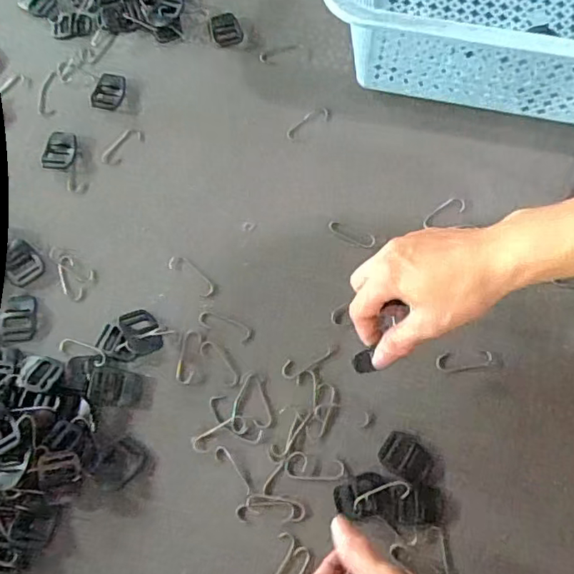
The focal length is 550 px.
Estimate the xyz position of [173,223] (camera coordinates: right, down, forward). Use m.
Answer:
(-0.099, -0.055, 0.477)

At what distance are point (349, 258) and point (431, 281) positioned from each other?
13.1 cm

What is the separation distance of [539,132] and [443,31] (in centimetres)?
16.8

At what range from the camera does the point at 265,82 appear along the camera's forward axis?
1.709ft

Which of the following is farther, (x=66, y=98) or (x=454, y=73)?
(x=66, y=98)

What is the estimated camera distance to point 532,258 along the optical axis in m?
0.307

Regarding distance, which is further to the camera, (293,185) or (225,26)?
(225,26)

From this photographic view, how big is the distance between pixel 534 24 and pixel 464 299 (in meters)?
0.359

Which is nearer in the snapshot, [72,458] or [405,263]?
[405,263]

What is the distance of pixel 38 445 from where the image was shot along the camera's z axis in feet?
1.351

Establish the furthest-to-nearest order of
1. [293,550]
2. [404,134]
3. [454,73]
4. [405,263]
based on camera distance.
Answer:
[404,134]
[454,73]
[293,550]
[405,263]

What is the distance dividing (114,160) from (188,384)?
0.219 meters

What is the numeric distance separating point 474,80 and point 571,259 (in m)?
0.219

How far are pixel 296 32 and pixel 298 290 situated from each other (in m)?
0.265

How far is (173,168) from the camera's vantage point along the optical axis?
0.493 meters

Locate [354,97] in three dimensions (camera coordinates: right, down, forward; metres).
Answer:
(0.063, -0.178, 0.511)

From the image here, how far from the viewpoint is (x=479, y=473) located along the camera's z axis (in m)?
0.408

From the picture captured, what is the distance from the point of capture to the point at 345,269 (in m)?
0.457

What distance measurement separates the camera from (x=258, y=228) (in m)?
0.476

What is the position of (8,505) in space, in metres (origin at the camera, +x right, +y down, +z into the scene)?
(-0.206, 0.161, 0.404)

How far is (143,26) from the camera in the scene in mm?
538

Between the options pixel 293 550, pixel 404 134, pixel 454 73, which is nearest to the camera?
pixel 293 550

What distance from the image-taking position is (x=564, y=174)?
0.471 metres
